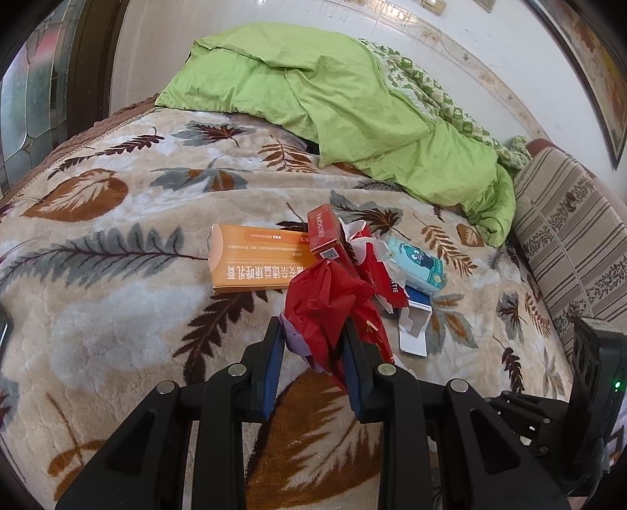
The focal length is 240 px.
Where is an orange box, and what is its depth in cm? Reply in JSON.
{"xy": [247, 257], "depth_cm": 17.6}
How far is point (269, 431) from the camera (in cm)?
12.4
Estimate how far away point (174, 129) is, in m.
0.366
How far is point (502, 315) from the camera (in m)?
0.333
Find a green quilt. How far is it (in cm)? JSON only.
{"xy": [373, 112], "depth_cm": 44.2}
